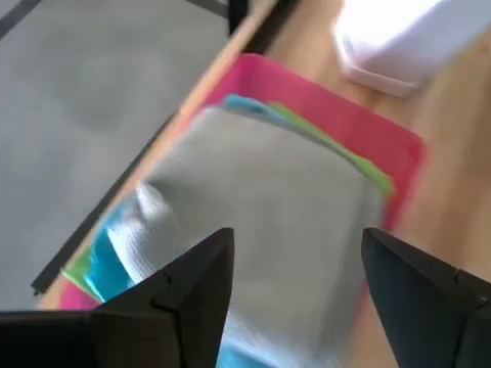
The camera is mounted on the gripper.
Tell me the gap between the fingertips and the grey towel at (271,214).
9.0 centimeters
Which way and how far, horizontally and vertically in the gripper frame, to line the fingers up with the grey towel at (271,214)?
1.2 centimeters to the left / 2.8 centimeters down
